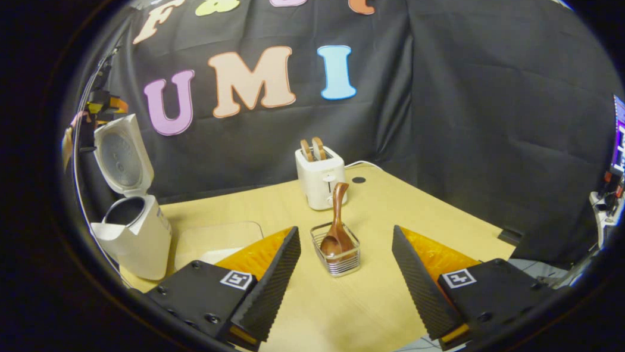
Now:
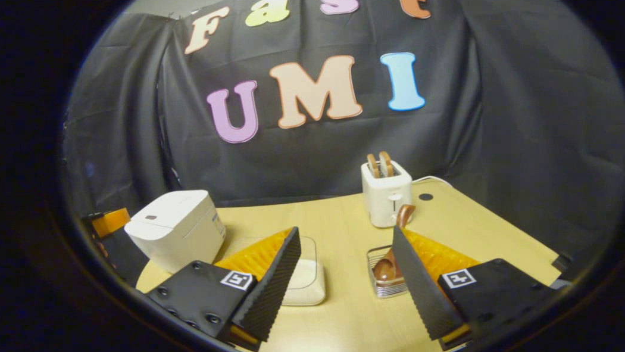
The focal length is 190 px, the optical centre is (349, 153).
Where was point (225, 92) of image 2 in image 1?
[162, 82]
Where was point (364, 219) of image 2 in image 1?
[302, 204]
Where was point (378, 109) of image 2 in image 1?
[310, 98]
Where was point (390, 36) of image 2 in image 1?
[330, 29]
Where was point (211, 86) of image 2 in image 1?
[149, 76]
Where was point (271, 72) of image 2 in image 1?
[210, 62]
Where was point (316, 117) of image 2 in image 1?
[251, 105]
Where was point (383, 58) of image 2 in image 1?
[320, 50]
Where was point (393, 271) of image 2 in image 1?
[339, 248]
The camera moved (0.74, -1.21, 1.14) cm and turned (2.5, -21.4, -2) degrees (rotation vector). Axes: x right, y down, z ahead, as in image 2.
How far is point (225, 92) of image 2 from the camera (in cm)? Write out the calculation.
Same point in image 1: (162, 82)
Lens distortion: too large to triangulate
Depth by eye ≈ 32.7 cm
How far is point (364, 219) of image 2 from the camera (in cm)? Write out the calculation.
Same point in image 1: (302, 204)
Lens distortion: too large to triangulate
Depth by eye ≈ 27.1 cm
